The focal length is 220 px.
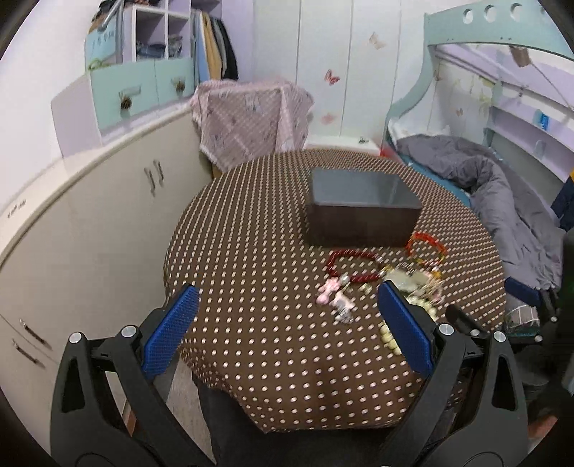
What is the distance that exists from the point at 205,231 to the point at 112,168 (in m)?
0.508

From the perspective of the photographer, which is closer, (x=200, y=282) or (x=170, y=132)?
(x=200, y=282)

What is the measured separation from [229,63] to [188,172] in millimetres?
880

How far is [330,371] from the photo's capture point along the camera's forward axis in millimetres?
158

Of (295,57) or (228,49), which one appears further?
(295,57)

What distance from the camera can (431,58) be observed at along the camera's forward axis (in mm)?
1120

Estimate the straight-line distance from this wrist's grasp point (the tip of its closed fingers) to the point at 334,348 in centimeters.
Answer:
10.1

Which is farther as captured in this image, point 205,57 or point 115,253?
point 205,57

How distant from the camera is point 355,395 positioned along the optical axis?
13.8 cm

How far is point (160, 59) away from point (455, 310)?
123.7 centimetres

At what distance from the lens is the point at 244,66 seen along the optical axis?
132.5 centimetres

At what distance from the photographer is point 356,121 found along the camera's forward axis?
5.279ft

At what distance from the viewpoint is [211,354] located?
6.58 inches

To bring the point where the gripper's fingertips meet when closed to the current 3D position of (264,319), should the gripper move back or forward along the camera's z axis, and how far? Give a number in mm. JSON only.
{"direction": "forward", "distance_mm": 70}

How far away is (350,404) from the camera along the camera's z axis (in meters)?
0.132

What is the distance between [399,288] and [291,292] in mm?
122

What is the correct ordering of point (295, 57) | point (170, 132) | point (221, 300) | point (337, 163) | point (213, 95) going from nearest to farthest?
point (221, 300), point (337, 163), point (170, 132), point (213, 95), point (295, 57)

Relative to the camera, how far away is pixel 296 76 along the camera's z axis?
143.1 cm

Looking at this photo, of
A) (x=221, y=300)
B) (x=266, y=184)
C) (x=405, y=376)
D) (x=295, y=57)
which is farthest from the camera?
(x=295, y=57)

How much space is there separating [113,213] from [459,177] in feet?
5.295

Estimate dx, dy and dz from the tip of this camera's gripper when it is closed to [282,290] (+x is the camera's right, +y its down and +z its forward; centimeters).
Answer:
(-0.6, 3.7, 9.8)

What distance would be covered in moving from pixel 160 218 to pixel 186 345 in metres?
0.770

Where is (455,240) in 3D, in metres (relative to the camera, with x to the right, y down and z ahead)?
(0.271, 0.029, 0.285)

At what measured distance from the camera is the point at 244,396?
0.148 meters

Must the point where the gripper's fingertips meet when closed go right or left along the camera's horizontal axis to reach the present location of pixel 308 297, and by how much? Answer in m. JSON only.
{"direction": "right", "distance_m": 0.022}

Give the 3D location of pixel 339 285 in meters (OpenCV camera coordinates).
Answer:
(0.056, 0.067, 0.230)

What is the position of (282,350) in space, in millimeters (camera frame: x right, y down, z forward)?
(-5, 114, 176)
